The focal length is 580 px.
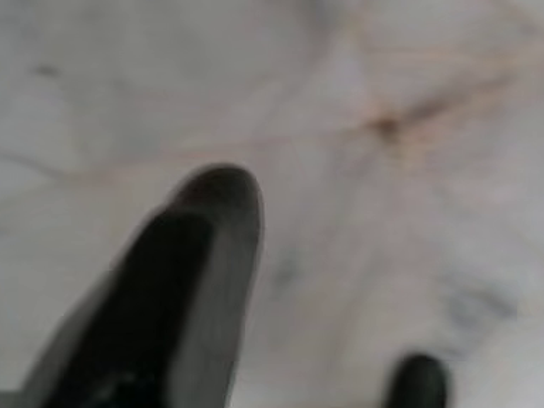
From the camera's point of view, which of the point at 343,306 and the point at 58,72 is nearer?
the point at 343,306

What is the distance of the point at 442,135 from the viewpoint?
65.6cm

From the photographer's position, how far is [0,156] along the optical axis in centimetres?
83.9

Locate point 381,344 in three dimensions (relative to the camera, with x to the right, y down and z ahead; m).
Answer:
(0.123, 0.157, 0.643)

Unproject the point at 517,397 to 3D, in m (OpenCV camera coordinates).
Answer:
(0.260, 0.205, 0.598)

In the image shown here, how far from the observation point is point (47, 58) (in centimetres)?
83.2

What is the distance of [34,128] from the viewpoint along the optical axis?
830 millimetres

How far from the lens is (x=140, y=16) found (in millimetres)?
808

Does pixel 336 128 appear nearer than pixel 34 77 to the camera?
Yes

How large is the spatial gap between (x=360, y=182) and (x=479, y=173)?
0.454 feet

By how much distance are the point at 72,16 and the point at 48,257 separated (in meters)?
0.338

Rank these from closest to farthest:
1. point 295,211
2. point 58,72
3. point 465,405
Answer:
point 465,405, point 295,211, point 58,72

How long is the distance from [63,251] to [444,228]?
503 millimetres

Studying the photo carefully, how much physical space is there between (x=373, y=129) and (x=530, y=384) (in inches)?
13.05

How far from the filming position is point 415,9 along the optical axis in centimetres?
71.0

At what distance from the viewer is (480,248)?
626 millimetres

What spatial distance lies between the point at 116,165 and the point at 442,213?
43.8 cm

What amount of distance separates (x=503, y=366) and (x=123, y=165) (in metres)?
0.537

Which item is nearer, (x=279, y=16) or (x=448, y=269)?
(x=448, y=269)

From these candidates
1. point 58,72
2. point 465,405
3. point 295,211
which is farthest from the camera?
point 58,72

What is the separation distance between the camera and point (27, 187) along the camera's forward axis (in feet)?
2.714

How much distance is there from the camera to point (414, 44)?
0.698 m

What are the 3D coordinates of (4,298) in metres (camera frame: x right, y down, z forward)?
(-0.354, 0.124, 0.823)
